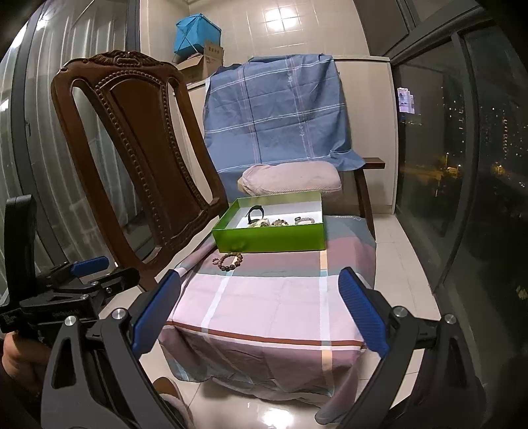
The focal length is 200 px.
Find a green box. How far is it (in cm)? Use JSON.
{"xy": [271, 239], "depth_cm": 47.5}
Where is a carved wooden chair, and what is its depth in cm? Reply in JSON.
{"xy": [132, 148], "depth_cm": 36.3}
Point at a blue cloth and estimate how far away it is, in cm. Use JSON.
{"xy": [277, 109], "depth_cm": 116.2}
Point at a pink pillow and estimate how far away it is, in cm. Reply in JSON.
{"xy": [290, 178], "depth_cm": 73.8}
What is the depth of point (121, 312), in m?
0.07
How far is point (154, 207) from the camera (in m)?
0.41
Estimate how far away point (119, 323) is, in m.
0.06
